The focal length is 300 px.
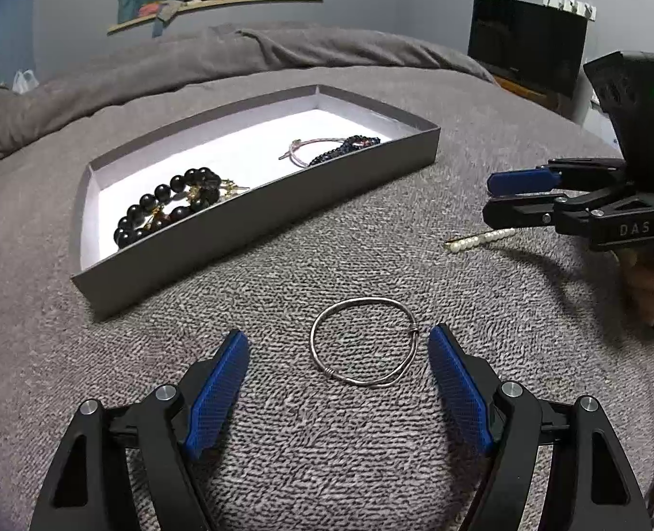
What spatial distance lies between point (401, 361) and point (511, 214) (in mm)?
106

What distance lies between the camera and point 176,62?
20.35 inches

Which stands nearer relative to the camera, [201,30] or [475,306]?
[475,306]

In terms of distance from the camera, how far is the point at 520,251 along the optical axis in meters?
0.16

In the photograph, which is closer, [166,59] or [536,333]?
[536,333]

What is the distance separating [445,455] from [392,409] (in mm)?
28

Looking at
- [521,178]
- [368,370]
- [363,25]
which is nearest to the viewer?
[368,370]

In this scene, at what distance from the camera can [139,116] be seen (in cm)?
40.6

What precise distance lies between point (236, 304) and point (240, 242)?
42 mm

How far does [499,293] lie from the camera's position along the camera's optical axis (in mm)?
136

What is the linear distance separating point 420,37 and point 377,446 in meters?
2.52

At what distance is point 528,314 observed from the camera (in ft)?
0.41

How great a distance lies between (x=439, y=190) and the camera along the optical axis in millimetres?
209

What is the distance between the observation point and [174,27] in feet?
4.39

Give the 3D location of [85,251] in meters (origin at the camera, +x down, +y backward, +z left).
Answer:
(-0.007, -0.144, 0.157)

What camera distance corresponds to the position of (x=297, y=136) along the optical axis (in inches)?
11.11

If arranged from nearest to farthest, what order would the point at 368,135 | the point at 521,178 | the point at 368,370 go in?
the point at 368,370 < the point at 521,178 < the point at 368,135

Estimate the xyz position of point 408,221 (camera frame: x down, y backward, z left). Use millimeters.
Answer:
(-28, -182, -52)

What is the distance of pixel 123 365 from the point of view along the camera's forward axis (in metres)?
0.11

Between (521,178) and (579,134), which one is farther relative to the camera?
(579,134)

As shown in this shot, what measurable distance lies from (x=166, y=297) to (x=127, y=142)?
202mm

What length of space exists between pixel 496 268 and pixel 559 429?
0.364ft

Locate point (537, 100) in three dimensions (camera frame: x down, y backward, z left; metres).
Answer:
(-0.768, -0.958, -0.981)
